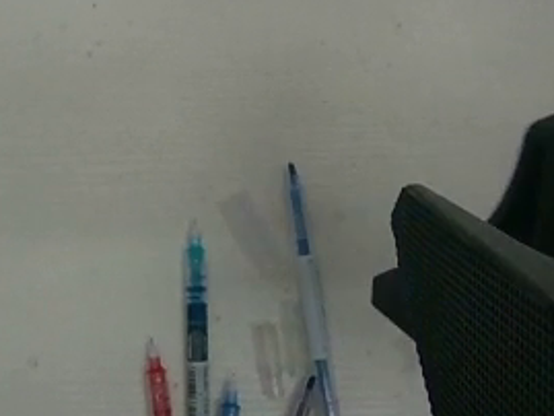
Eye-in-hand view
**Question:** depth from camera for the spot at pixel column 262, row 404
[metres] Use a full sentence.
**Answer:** Measured from the camera, the spot at pixel column 262, row 404 is 0.387 m away.

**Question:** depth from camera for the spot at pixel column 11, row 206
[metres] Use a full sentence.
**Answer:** Measured from the camera, the spot at pixel column 11, row 206 is 0.360 m away.

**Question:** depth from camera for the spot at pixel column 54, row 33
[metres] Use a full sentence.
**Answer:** Measured from the camera, the spot at pixel column 54, row 33 is 0.370 m away.

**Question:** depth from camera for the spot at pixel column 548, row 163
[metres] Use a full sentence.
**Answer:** Measured from the camera, the spot at pixel column 548, row 163 is 0.204 m away.

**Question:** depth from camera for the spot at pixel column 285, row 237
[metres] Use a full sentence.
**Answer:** Measured from the camera, the spot at pixel column 285, row 237 is 0.396 m away.

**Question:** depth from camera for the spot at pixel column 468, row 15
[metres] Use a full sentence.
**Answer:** Measured from the camera, the spot at pixel column 468, row 15 is 0.434 m away.

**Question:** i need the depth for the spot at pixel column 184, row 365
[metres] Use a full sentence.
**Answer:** The range from the camera to the spot at pixel column 184, row 365 is 0.378 m.

